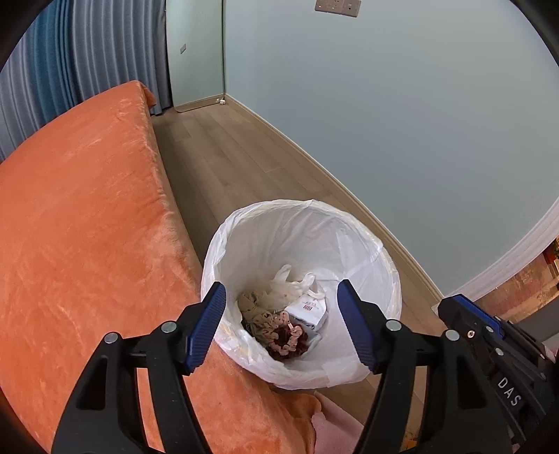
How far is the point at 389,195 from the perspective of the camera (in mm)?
839

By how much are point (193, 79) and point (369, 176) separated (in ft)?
5.49

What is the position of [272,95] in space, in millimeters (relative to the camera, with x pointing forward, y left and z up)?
(1182, 53, 837)

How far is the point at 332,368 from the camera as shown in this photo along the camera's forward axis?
184mm

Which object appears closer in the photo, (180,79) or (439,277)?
(439,277)

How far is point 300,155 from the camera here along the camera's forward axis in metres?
1.20

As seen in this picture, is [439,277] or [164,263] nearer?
[164,263]

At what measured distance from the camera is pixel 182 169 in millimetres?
1082

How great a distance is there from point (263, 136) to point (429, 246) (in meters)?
1.20

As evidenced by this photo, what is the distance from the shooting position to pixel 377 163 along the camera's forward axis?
0.82m

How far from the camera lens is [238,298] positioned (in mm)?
381

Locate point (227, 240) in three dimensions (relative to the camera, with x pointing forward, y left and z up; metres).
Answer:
(0.262, 0.066, -0.016)

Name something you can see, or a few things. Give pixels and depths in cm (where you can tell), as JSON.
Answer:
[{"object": "white plastic bag", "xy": [300, 244], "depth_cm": 38.6}, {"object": "white glove", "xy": [290, 285], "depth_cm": 43.1}, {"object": "bed", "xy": [87, 209]}, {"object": "white carton", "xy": [307, 311], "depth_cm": 38.7}]

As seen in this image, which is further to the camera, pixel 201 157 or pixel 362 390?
pixel 201 157

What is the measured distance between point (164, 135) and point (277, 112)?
2.686ft

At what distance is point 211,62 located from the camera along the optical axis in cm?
141.4

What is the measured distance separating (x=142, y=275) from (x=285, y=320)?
25.8cm

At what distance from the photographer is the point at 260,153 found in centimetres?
124.3
